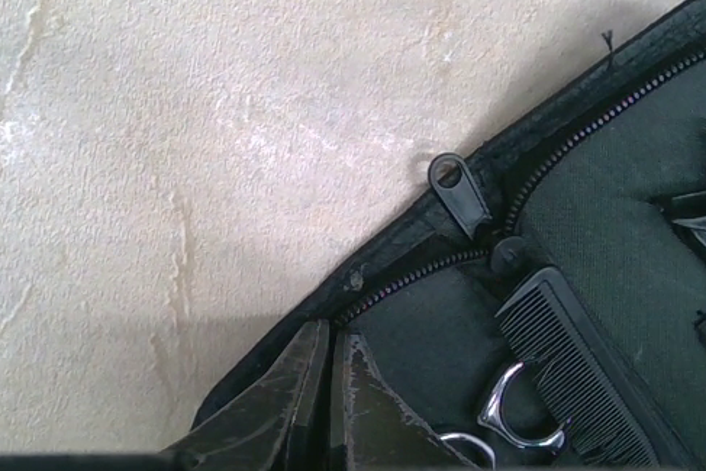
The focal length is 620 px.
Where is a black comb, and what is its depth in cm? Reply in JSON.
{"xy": [547, 325], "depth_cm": 15.3}
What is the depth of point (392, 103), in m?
0.15
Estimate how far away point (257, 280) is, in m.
0.15
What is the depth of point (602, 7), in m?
0.17
